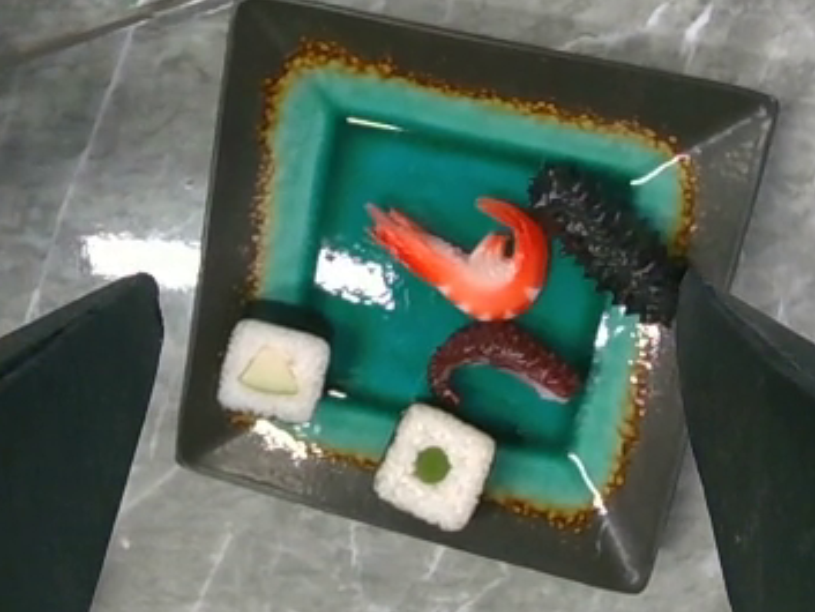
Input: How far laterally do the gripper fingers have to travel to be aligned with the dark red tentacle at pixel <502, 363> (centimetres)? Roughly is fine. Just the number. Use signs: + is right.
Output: 3
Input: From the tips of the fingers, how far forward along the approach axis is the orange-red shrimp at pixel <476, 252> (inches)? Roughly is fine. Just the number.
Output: 5
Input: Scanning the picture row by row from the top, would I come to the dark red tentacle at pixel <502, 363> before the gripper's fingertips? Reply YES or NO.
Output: NO
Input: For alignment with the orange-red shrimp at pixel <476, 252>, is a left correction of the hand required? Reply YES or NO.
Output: NO
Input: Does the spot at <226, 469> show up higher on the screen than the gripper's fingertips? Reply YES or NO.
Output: NO
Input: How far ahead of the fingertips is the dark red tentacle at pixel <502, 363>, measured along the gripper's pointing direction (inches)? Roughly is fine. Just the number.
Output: 4
